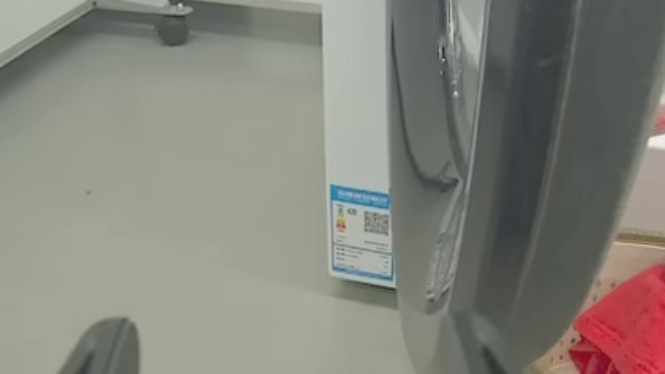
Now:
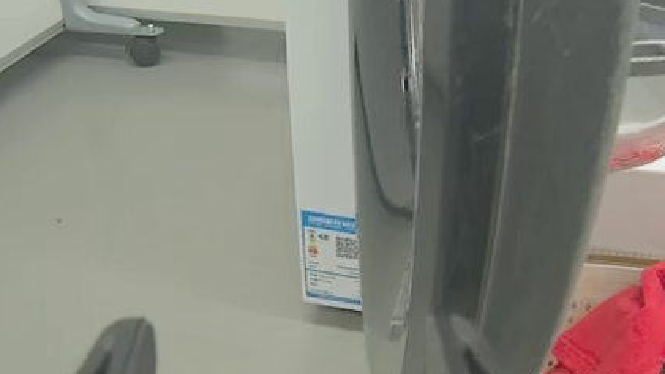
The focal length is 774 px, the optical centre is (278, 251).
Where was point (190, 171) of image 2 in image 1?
[217, 148]
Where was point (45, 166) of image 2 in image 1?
[74, 141]
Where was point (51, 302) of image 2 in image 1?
[81, 271]
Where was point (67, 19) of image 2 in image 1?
out of view
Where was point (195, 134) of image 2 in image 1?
[222, 113]
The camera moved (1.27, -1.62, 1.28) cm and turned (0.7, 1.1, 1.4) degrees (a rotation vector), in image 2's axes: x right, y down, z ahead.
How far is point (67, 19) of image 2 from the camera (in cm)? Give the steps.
In image 1: out of view, so can't triangulate
Depth: about 128.0 cm
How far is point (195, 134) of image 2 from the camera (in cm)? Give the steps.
In image 1: (222, 113)
Lens distortion: small
Corrected for the turn = (222, 113) rotated by (-0.7, -1.1, -1.4) degrees = (204, 124)
Parallax in y = 124 - 134 = -10 px
Pixels from centre = 124 - 251 = -127 px
Depth = (focal length * move down - pixels from centre * move ahead) / parallax = (774 * (-1.62) - (-127) * 1.28) / (-10) = (-1253.88 - (-162.56)) / (-10) = -1091.32 / (-10) = 109.1 cm
